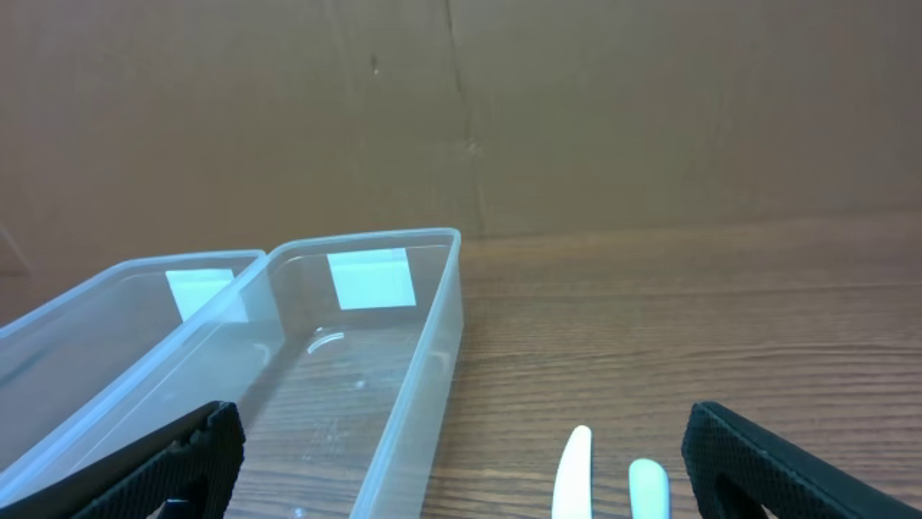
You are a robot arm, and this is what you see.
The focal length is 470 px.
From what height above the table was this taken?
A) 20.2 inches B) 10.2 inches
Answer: B)
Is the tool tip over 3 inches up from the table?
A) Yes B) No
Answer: A)
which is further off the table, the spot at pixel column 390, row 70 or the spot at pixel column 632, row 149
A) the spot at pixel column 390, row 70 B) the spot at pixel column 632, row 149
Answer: A)
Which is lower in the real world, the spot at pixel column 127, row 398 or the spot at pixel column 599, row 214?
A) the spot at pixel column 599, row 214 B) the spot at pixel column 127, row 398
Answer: A)
